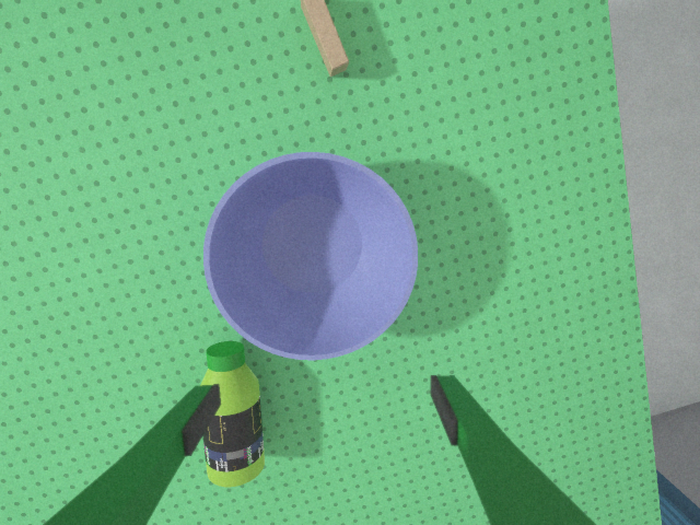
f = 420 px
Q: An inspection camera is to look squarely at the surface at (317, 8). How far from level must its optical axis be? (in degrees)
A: 90
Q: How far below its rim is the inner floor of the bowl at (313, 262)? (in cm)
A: 5.9
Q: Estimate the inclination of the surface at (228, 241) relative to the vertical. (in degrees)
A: 25
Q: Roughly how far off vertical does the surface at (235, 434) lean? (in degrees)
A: 73
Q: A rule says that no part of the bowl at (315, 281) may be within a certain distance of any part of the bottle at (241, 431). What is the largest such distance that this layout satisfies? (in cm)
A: 3.2
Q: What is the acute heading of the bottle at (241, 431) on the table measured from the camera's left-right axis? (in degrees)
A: 89
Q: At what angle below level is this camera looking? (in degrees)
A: 75
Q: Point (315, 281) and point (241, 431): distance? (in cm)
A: 13.5
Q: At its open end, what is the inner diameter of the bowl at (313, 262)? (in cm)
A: 14.1
